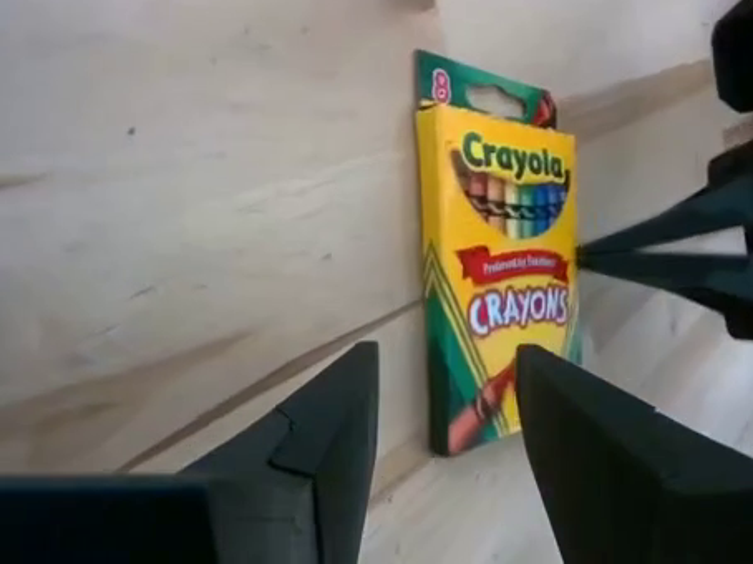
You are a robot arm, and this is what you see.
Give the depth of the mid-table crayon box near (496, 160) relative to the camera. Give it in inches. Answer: 6.4
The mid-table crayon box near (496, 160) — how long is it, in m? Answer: 0.115
